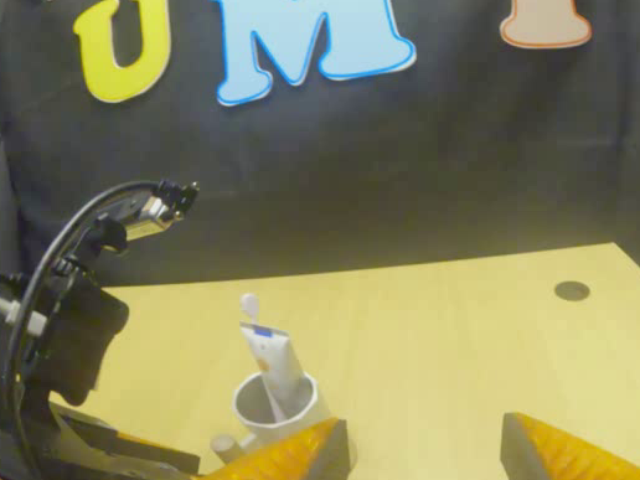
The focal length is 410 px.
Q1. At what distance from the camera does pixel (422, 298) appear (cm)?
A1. about 57.0 centimeters

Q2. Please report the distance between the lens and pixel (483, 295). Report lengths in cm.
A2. about 53.7 centimeters

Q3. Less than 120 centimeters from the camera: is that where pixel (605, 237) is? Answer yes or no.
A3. yes

